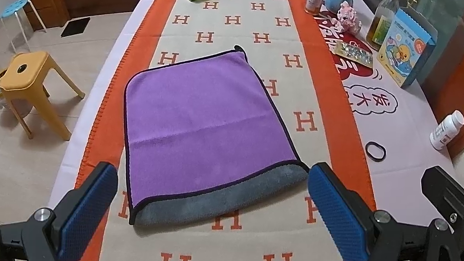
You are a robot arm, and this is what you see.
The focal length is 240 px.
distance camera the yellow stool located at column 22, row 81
973mm

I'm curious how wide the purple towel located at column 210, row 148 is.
293mm

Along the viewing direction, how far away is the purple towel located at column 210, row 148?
412mm

